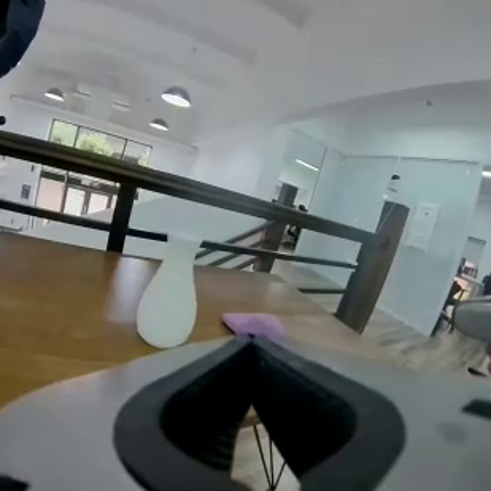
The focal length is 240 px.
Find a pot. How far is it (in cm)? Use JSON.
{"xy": [169, 301], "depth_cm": 37.7}
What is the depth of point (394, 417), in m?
0.04
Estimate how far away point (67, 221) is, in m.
0.74
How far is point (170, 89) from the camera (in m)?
3.71
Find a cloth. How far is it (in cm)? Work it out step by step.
Position in the image: (255, 326)
Edges: (222, 320), (282, 328)
Span in the image = √((282 − 222)² + (328 − 320)²) = 61 px
Actual span ≈ 13.7 cm
Distance = focal length × actual span / span in the image = 240 × 13.7 / 61 = 53.9 cm
